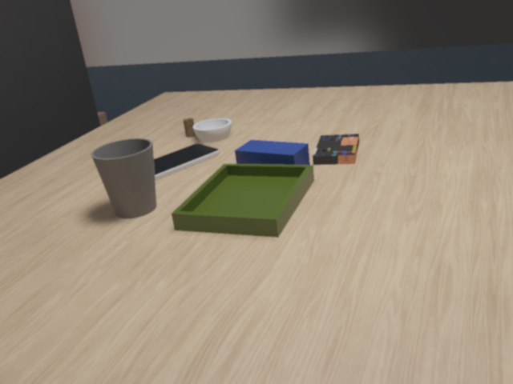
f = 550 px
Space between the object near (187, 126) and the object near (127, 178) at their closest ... 0.261 metres
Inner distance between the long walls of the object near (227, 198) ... 0.116 metres
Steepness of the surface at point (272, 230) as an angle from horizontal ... 89 degrees
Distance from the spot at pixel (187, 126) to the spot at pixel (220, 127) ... 0.076 metres
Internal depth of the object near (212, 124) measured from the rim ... 0.023 metres
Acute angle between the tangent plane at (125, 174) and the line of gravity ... 8 degrees
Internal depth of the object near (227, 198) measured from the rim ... 0.015 metres
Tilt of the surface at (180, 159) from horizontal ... 0 degrees
